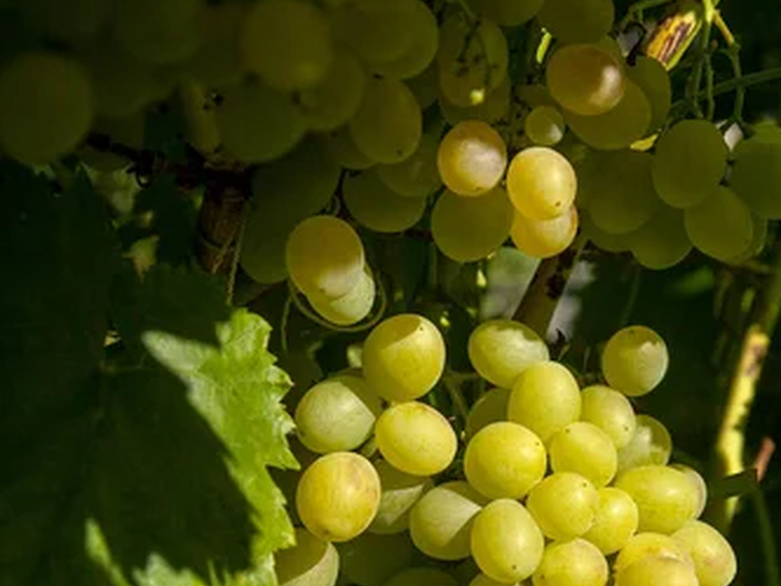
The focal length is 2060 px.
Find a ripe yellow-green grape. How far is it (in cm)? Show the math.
Pixel: (338, 495)
Opposite edges: (317, 535), (357, 455)
Apparent span = √((357 − 317)² + (535 − 455)²) = 89 px
Actual span ≈ 1.9 cm
Distance = focal length × actual span ÷ apparent span = 2060 × 1.9 ÷ 89 = 44.0 cm
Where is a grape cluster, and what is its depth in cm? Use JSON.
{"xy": [507, 533], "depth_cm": 45.4}
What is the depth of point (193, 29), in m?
0.37
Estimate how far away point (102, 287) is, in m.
0.42
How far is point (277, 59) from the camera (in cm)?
36.7
